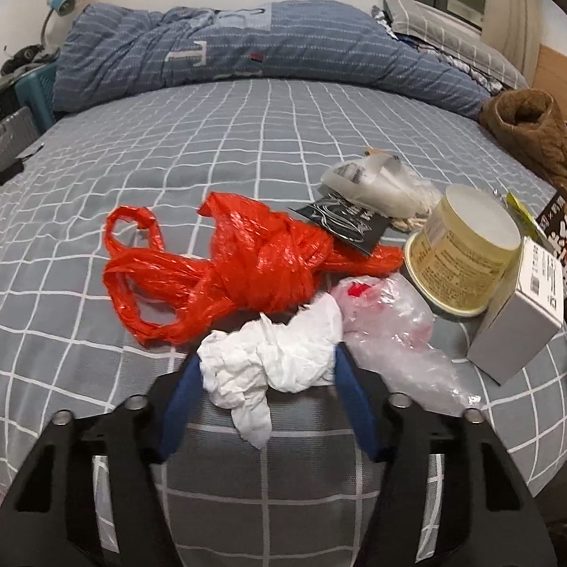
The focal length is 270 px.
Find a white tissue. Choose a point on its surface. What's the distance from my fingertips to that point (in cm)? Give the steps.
Where the fingertips would meet: pixel (266, 356), depth ~ 13.1 cm
White tissue: pixel (292, 357), depth ~ 10.5 cm
Forward = object depth - fingertip depth = 10.5 - 13.1 = -2.6 cm
Right of the fingertips ~ 1.1 cm
Down from the fingertips ~ -0.6 cm
Straight-line distance = sqrt(forward**2 + right**2 + down**2) = sqrt((-2.6)**2 + 1.1**2 + (-0.6)**2) = 2.9 cm
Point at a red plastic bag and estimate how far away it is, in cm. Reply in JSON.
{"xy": [268, 262], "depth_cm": 12.4}
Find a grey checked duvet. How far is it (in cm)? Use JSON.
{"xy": [265, 507], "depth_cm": 9.7}
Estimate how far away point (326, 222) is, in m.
0.170
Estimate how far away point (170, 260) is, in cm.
13.3
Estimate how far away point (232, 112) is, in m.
0.409
